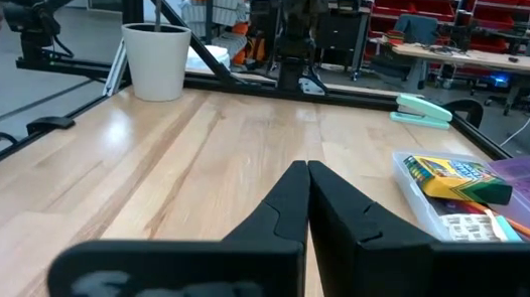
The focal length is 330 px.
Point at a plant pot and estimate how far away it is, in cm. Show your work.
Location: (156, 49)
Edges: (156, 33), (156, 101)
Size in the image = 101 - 33 = 68 px
Physical size ≈ 13.3 cm
Distance from the camera = focal length * physical size / size in the image = 330 * 13.3 / 68 = 64.5 cm
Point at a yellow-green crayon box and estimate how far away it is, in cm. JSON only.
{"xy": [449, 179], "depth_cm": 38.9}
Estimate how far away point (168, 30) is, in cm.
68.3
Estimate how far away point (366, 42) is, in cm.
403.8
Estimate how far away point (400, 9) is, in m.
4.073
